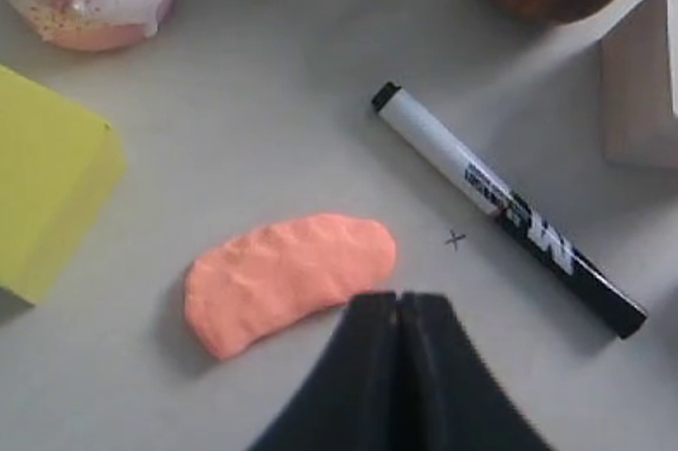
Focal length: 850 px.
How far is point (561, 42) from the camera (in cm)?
40.1
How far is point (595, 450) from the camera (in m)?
0.348
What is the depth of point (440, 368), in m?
0.093
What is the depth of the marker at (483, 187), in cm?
35.5
